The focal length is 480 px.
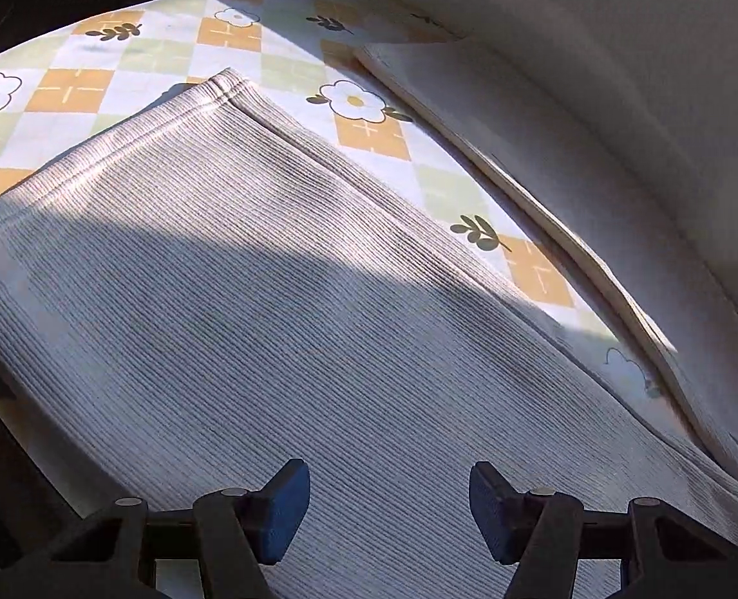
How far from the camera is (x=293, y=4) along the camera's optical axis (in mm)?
431

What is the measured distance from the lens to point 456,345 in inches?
9.91

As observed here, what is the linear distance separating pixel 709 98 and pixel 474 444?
0.45 meters

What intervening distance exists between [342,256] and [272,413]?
95 millimetres

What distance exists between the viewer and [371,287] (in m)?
0.25

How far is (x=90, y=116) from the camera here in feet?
0.83

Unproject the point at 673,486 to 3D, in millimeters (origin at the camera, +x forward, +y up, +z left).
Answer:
(253, -118, -201)

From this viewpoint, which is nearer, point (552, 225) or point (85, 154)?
point (85, 154)

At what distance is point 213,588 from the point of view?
61 mm

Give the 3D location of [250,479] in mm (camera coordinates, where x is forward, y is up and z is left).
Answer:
(173, -68, 47)

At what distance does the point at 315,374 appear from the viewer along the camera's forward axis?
21.0 cm

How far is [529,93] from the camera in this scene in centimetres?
48.4

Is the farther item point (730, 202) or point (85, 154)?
point (730, 202)

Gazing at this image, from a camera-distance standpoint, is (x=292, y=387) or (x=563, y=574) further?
(x=292, y=387)

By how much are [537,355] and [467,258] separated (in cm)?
7.0

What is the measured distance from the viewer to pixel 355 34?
0.43 m

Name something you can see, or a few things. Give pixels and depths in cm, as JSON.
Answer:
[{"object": "desk", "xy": [77, 88], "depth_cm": 26.1}, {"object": "wall", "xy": [689, 178], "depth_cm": 44.6}]

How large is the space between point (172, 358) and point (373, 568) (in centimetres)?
11.9
